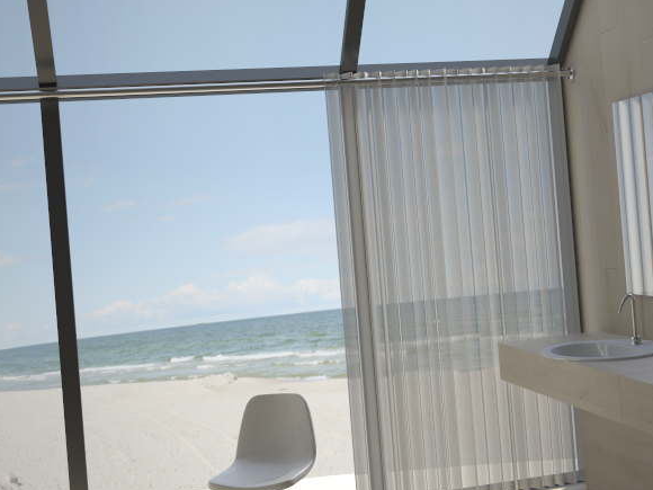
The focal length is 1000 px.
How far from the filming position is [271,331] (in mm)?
14946

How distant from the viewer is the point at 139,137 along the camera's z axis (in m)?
14.7

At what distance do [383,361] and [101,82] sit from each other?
1812 mm

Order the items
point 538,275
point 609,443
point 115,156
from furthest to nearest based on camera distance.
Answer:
point 115,156 → point 538,275 → point 609,443

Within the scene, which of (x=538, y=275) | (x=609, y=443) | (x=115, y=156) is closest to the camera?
(x=609, y=443)

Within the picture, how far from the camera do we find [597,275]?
15.7ft

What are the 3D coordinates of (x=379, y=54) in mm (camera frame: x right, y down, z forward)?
(805, -2862, 14894)

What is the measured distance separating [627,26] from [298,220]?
426 inches

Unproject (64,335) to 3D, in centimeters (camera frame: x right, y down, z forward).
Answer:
(-116, 40, 453)

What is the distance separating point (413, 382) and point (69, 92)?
2042 millimetres

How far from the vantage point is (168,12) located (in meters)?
14.8

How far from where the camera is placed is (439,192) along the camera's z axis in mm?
4790

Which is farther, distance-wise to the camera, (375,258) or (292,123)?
(292,123)

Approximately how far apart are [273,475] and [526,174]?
1.89 metres

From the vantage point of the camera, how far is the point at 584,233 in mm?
4892

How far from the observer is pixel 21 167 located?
14.3 meters

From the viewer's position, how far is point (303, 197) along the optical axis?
14.9 metres

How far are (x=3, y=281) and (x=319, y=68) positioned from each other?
34.5 feet

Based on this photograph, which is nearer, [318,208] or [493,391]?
[493,391]

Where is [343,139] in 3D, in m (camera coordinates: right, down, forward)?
(0.08, -0.50, 4.70)

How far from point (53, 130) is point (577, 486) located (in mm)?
3035

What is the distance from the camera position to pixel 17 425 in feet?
46.8

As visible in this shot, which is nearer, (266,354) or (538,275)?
(538,275)
